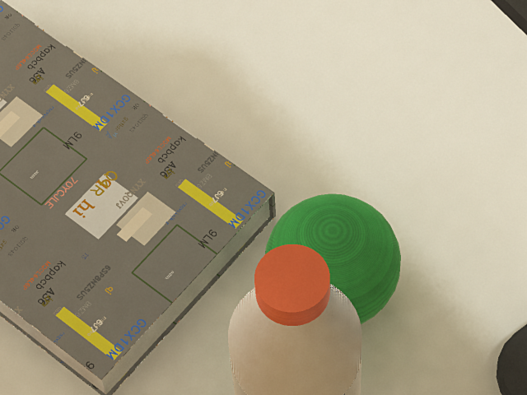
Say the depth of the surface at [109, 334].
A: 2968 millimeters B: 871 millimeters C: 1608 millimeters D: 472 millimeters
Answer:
B
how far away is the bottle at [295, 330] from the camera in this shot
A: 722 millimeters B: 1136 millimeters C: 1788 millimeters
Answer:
A
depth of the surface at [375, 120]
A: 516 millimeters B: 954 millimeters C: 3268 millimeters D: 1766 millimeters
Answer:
B
